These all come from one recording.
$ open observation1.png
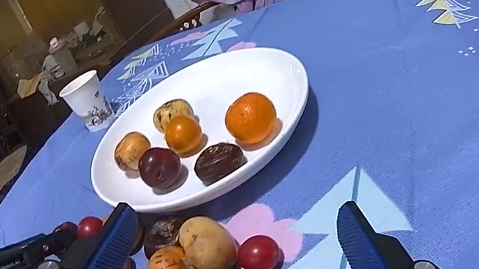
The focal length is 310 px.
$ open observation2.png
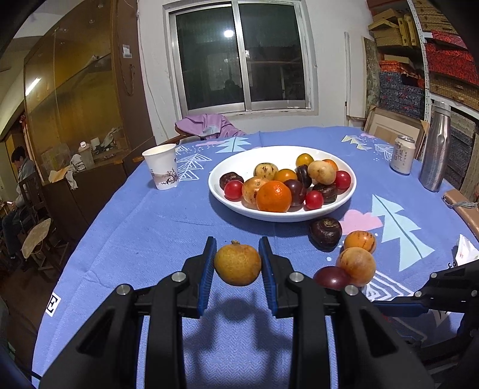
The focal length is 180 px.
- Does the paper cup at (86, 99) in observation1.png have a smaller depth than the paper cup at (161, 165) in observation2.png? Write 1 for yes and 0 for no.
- 0
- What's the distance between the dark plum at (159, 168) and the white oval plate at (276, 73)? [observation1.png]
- 0.171 m
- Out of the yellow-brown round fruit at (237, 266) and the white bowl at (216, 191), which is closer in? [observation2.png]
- the yellow-brown round fruit
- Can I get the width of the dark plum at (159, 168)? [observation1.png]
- 0.042 m
